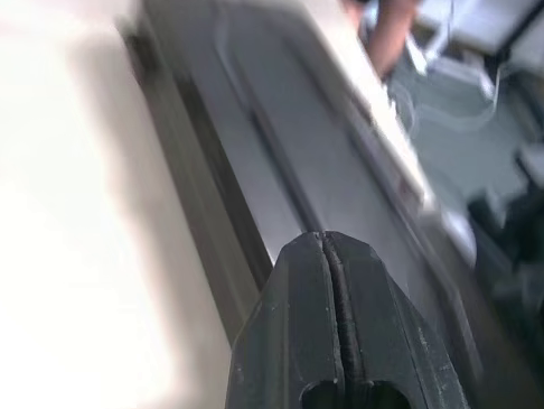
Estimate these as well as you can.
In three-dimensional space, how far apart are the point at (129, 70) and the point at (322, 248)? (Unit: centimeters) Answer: around 14.0 cm
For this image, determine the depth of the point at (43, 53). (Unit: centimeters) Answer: around 16.8 cm
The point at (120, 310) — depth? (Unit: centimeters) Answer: around 12.3 cm
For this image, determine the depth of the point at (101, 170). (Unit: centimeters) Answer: around 14.9 cm
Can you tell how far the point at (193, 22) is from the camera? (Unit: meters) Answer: around 0.164 m
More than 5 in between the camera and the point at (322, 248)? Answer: no
